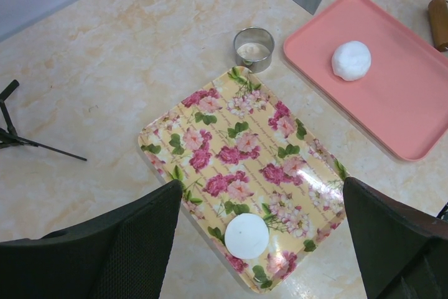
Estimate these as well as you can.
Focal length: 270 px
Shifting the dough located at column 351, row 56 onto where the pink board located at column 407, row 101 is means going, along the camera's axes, 103 mm to the right, 71 mm down and 18 mm forward.
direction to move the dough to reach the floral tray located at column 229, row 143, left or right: left
